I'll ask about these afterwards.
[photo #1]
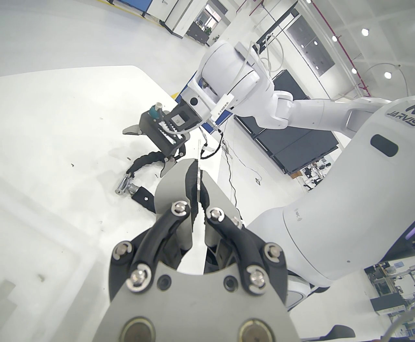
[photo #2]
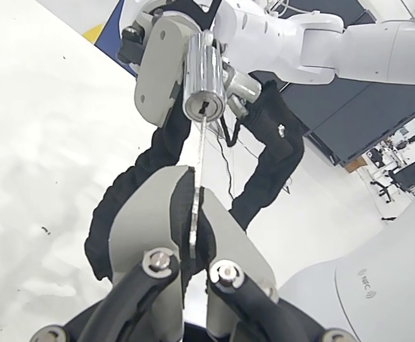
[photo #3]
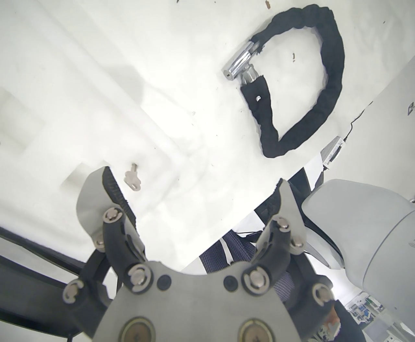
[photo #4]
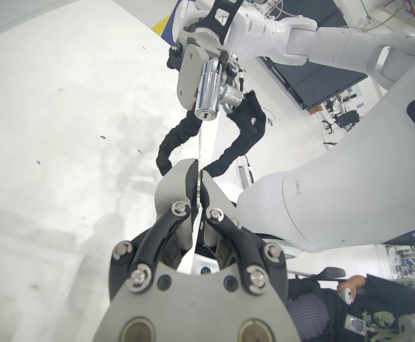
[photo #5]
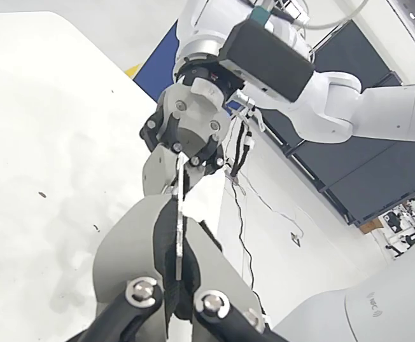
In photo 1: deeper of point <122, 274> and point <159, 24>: point <159, 24>
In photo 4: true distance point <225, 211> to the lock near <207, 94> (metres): 0.1
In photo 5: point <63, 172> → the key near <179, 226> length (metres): 0.4
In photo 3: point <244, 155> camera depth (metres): 0.3
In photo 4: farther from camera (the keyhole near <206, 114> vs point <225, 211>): keyhole near <206, 114>
